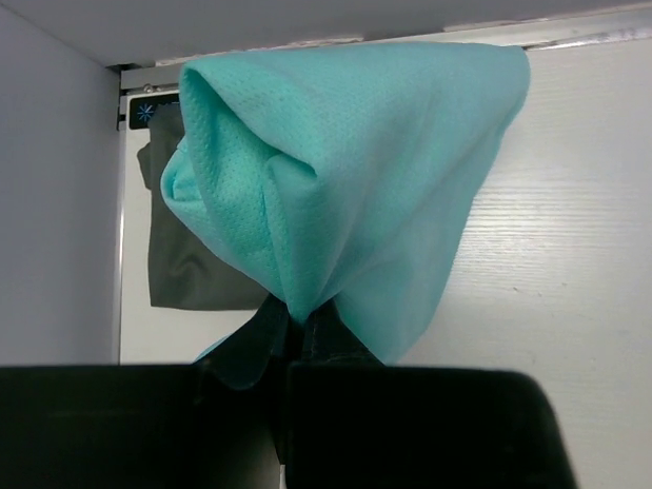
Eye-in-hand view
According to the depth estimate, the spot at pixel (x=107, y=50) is seventeen inches from the camera.
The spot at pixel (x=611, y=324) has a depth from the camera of thirteen inches.
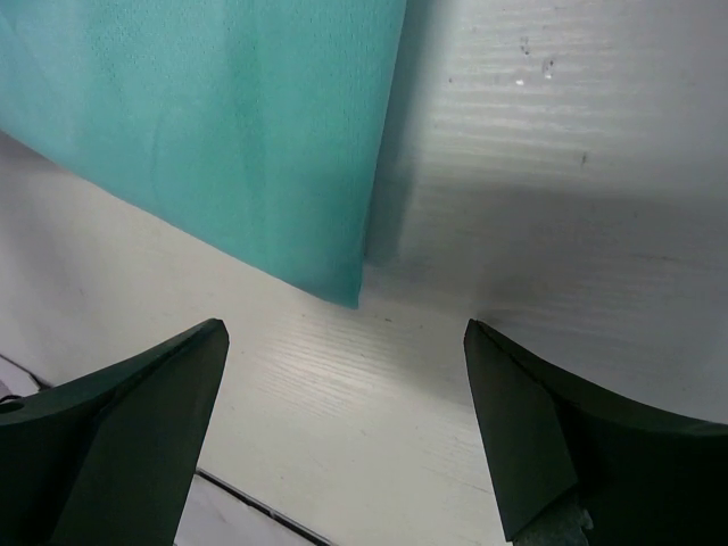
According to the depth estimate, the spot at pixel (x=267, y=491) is fourteen inches from the camera.
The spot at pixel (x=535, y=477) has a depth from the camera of four inches.
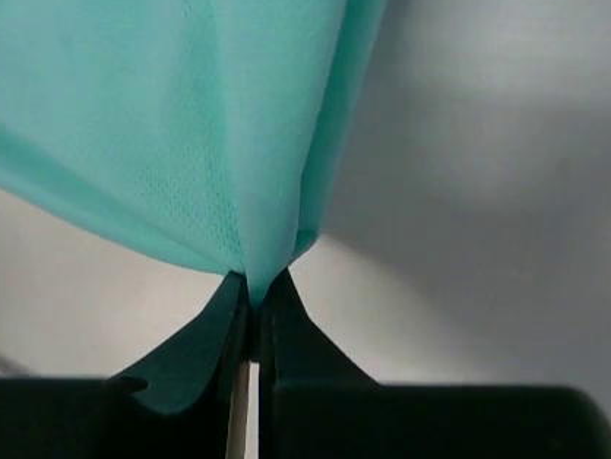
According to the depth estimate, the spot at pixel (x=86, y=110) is eight inches from the camera.
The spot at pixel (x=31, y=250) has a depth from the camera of twelve inches.
